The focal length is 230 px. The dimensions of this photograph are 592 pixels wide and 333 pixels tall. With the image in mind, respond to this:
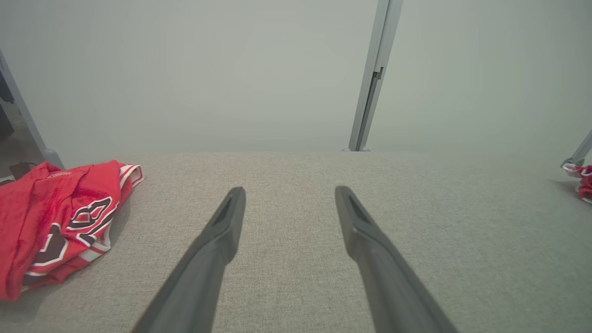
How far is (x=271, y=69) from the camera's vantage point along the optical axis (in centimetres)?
63.8

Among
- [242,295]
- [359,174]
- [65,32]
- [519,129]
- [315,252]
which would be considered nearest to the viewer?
[242,295]

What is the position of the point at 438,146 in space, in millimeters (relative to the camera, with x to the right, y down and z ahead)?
(534, -113, 837)

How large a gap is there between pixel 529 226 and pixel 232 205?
1.305ft

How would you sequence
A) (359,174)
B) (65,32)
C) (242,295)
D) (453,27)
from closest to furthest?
(242,295) < (359,174) < (65,32) < (453,27)

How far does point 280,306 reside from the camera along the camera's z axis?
19.2 centimetres

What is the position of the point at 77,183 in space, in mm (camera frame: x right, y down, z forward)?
(-241, 8, 241)

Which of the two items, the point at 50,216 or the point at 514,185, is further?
the point at 514,185

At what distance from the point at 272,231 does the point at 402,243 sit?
0.483 ft

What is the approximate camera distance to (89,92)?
613 mm

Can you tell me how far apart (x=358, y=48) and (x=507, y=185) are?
490 millimetres

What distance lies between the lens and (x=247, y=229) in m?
0.261

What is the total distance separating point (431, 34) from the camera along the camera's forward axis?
631mm

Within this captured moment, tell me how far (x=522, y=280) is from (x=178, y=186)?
434mm

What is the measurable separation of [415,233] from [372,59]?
0.569 m

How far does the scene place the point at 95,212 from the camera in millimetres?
236

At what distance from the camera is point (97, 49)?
0.561 m

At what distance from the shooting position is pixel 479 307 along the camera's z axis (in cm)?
20.0

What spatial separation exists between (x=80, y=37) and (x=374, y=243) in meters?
0.827

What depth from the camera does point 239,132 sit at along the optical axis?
28.64 inches

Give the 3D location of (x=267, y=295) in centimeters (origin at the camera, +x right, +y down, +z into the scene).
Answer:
(-2.5, 10.5, 19.9)

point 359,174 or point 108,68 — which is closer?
point 359,174

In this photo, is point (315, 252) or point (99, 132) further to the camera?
point (99, 132)
